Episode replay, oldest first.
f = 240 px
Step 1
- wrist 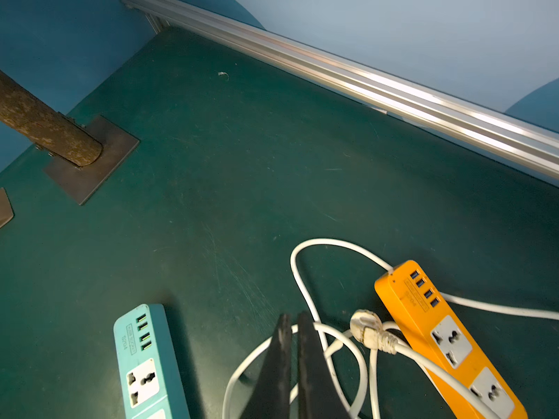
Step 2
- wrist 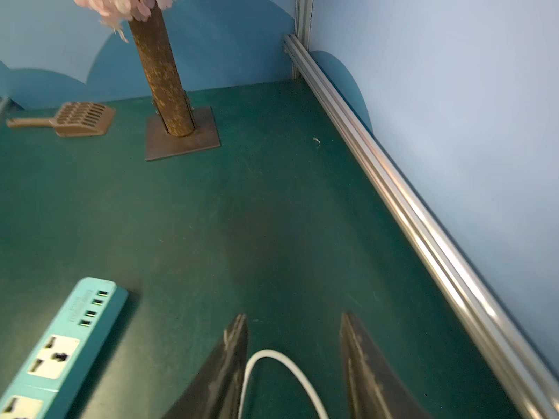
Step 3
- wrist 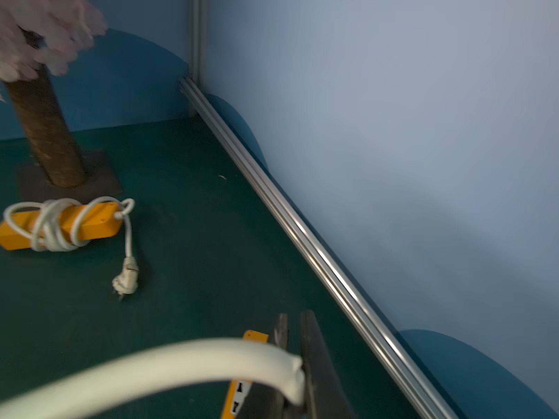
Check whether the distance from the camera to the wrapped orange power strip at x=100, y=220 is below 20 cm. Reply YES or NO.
NO
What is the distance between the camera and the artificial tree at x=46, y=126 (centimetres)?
39.7 cm, roughly.
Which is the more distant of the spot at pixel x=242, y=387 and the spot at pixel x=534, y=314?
The spot at pixel x=242, y=387 is more distant.
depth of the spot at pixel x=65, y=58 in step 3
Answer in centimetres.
Approximately 33.7 cm.
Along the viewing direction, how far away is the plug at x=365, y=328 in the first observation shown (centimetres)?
Maybe 25.4 cm.
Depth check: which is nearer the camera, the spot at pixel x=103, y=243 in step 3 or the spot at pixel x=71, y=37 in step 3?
Closer: the spot at pixel x=71, y=37 in step 3
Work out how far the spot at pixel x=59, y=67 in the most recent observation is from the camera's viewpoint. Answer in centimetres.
33.7 cm, roughly.
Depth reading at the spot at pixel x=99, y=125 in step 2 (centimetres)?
53.1 cm or so.
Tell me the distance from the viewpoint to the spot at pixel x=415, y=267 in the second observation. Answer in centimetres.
Approximately 37.2 cm.
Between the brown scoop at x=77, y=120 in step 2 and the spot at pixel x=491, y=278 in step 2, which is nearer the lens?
The spot at pixel x=491, y=278 in step 2, I think.
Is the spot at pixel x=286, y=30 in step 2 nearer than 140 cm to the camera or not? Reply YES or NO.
YES
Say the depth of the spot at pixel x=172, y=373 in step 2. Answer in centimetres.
29.3 cm.
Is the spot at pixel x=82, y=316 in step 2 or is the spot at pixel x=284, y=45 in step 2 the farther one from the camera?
I think the spot at pixel x=284, y=45 in step 2.
